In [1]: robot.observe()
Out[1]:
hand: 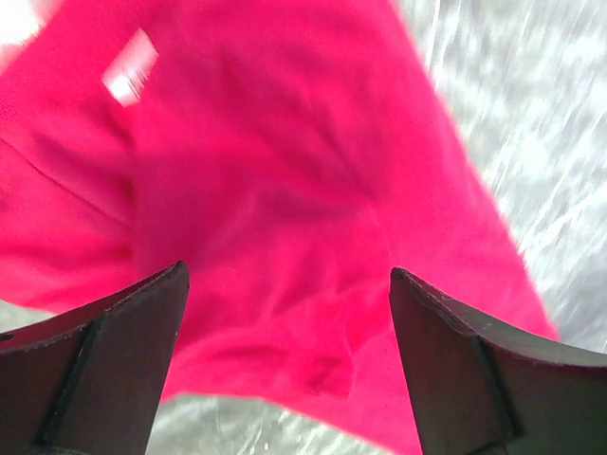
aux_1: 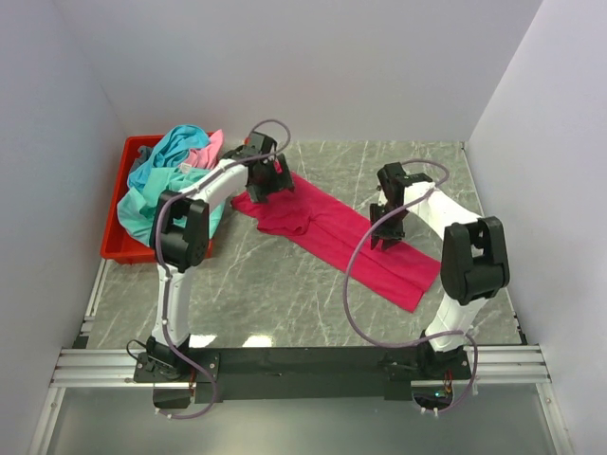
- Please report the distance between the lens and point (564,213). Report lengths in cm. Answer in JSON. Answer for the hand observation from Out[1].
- {"estimate_cm": 29.7}
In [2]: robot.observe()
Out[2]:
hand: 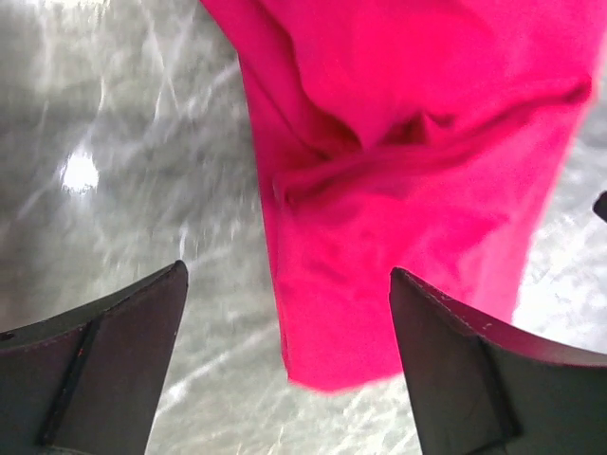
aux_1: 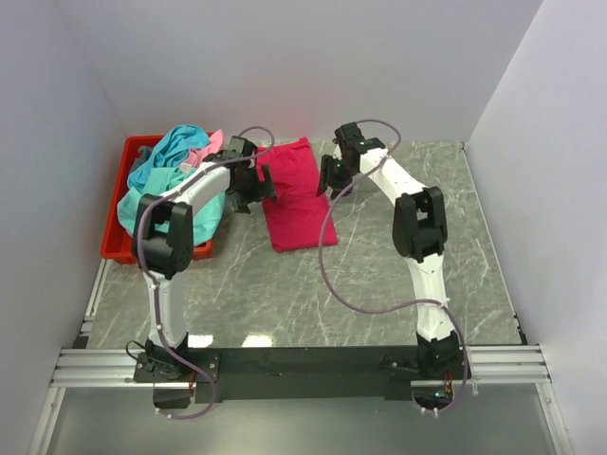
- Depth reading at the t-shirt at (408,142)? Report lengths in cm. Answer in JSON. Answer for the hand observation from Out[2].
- {"estimate_cm": 18.1}
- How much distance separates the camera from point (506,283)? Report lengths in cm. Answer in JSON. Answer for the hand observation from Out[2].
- {"estimate_cm": 26.6}
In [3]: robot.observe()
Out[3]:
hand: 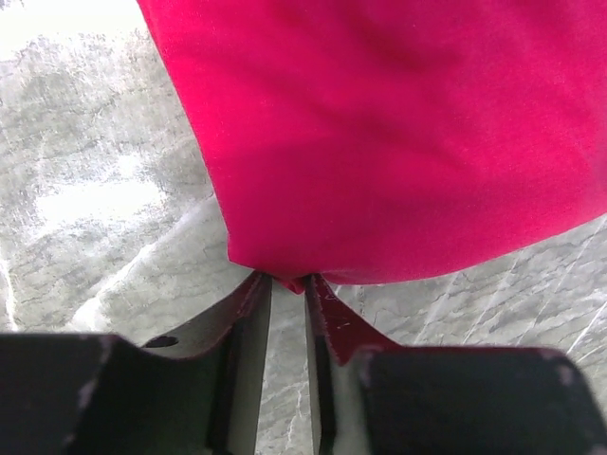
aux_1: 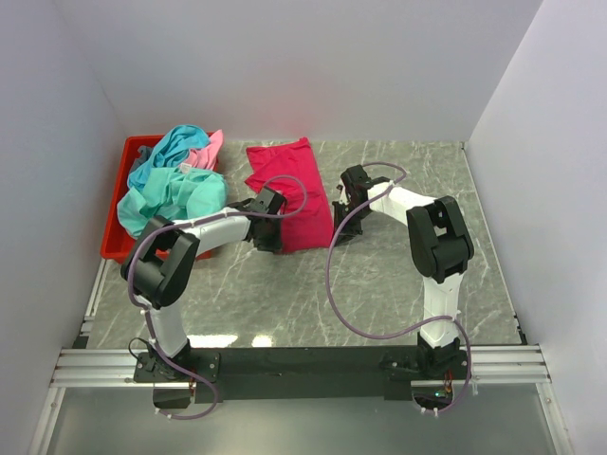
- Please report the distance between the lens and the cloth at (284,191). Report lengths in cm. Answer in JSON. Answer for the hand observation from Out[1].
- {"estimate_cm": 18.6}
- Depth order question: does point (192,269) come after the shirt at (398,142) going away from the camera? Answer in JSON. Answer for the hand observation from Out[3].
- {"estimate": true}
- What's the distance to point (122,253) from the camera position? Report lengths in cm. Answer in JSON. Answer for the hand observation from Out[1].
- {"estimate_cm": 16.8}
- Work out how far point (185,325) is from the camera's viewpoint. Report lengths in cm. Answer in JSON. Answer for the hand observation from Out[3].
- {"estimate_cm": 8.7}
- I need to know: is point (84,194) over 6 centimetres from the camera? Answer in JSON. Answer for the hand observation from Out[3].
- {"estimate": true}
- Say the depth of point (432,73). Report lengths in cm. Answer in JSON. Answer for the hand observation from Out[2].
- {"estimate_cm": 16.3}
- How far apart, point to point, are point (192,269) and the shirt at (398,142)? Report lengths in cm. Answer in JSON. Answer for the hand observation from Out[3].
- {"estimate_cm": 9.1}
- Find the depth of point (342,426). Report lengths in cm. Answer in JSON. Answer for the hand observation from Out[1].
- {"estimate_cm": 29.5}
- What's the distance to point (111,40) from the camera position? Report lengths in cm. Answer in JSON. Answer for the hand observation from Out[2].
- {"estimate_cm": 13.3}
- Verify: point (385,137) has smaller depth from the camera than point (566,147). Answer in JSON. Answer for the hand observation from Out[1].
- {"estimate": true}
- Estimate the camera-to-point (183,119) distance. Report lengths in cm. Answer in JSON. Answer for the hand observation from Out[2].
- {"estimate_cm": 15.5}
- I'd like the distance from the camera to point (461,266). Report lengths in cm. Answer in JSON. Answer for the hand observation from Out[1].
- {"estimate_cm": 27.1}
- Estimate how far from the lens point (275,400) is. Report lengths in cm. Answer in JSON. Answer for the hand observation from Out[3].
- {"estimate_cm": 18.8}
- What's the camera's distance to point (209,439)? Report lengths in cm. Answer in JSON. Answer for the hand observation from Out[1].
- {"estimate_cm": 24.6}
